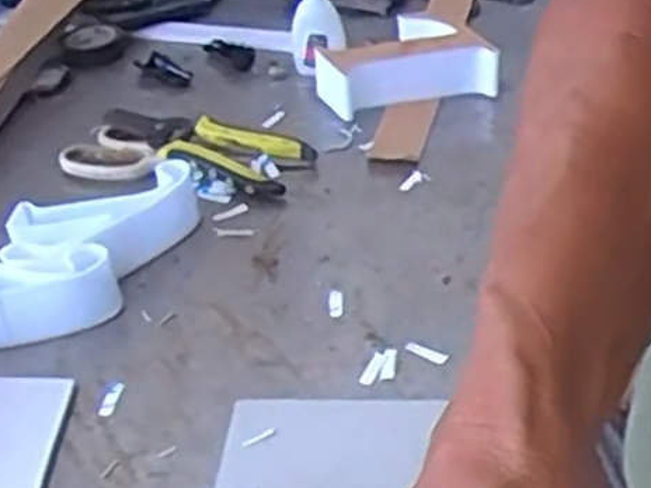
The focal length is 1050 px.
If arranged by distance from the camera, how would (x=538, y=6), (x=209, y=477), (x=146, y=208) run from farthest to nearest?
(x=538, y=6) → (x=146, y=208) → (x=209, y=477)

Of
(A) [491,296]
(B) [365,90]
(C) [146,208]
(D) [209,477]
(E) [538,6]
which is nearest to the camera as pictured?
(A) [491,296]

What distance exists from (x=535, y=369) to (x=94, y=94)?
735 millimetres

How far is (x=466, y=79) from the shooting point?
0.826 meters

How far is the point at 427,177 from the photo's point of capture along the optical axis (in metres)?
0.745

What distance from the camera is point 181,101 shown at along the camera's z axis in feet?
2.855

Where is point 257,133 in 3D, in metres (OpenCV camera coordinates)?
(-0.052, -0.084, 0.797)

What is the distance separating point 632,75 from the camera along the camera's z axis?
1.092 ft

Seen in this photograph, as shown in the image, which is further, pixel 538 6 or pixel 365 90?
pixel 538 6

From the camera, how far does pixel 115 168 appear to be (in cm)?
76.8

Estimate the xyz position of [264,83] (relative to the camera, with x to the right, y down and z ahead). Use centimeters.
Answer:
(-5.2, -13.8, 89.4)

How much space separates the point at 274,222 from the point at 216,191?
5.8 cm

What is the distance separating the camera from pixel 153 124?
791mm

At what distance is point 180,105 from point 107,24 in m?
0.168

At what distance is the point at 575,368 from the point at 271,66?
673 mm

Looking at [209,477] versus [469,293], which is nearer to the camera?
[209,477]

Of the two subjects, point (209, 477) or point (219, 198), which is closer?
point (209, 477)

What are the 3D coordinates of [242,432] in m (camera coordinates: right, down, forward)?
(-0.043, 0.098, 0.547)

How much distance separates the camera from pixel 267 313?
2.084 feet

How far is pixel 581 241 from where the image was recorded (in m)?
0.293

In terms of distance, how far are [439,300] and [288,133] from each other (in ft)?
0.772

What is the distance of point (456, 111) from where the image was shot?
825 mm

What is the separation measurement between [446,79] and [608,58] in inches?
19.23
